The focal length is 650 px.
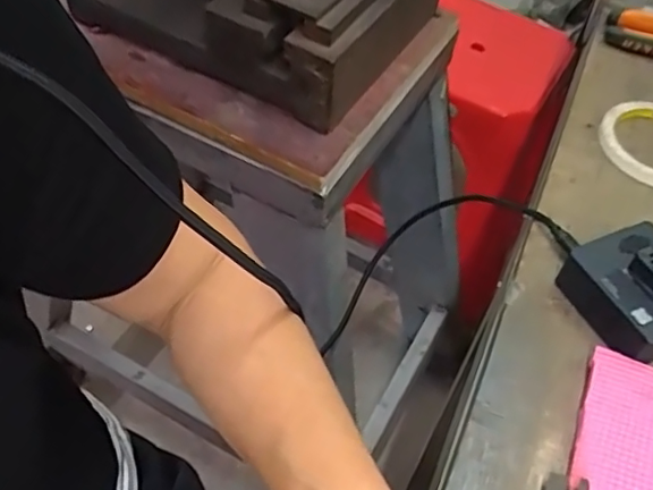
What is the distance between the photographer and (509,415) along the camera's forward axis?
37.1 centimetres

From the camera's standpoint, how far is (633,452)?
35.0 cm

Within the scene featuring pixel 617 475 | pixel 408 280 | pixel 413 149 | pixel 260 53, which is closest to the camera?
pixel 617 475

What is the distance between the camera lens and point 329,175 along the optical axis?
0.536 meters

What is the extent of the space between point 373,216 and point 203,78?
2.096ft

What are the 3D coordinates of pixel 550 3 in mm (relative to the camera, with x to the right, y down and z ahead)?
(548, -589, 1577)

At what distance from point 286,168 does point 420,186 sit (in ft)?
1.063

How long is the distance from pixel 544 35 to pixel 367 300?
55.0cm

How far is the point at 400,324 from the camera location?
3.926ft

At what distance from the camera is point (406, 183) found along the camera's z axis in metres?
0.824

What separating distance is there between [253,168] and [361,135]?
0.097 metres

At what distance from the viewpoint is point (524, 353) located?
0.396m

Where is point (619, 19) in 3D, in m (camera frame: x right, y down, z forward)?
(0.278, -0.214, 0.610)

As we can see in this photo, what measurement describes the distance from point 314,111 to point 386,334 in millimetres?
714

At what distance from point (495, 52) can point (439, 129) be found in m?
0.325

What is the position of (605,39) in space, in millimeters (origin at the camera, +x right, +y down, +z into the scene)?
(264, -194, 607)

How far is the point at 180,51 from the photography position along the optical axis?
0.583 metres

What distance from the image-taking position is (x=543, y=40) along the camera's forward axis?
3.321 ft

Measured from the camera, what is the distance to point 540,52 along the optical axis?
1017mm

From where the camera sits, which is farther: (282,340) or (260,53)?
(260,53)

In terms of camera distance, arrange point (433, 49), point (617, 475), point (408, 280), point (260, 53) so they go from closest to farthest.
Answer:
point (617, 475) → point (260, 53) → point (433, 49) → point (408, 280)

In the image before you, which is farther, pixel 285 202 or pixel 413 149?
pixel 413 149

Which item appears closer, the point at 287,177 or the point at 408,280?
the point at 287,177
